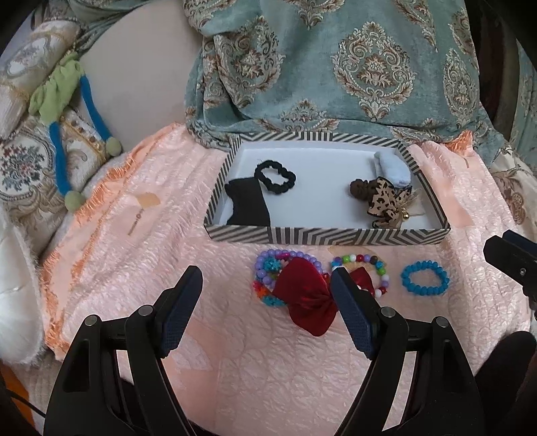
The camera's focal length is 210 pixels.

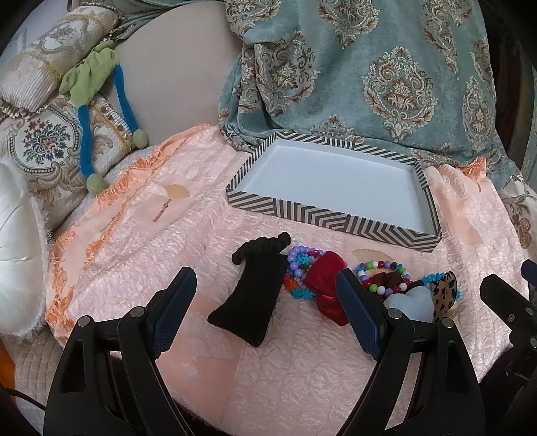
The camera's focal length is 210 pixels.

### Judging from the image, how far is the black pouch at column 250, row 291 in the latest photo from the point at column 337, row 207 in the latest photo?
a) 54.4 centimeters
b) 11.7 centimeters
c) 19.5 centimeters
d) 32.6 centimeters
c

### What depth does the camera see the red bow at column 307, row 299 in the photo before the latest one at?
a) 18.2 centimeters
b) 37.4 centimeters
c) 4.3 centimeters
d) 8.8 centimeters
a

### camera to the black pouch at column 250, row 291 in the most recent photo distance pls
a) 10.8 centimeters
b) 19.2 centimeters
b

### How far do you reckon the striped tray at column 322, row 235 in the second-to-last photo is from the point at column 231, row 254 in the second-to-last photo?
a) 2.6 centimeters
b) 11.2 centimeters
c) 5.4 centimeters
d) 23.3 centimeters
b

